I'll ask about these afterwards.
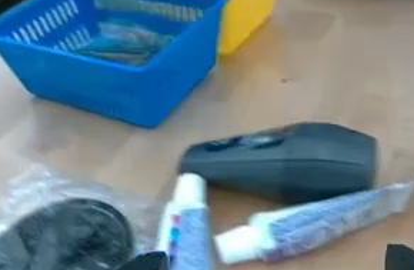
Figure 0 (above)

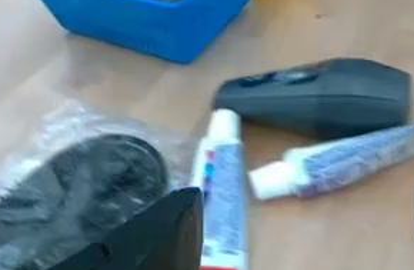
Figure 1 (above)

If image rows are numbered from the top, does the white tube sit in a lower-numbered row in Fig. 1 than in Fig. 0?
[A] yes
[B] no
[A]
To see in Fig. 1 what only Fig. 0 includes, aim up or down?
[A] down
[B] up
[B]
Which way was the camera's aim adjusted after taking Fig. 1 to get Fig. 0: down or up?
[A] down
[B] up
[B]
